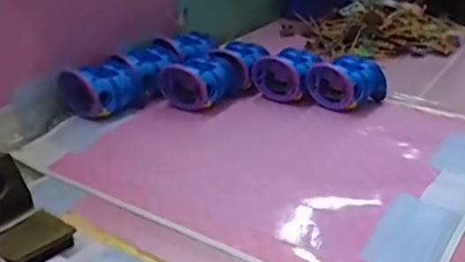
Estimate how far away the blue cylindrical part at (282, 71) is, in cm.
85.4
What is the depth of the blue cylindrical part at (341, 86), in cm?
81.9
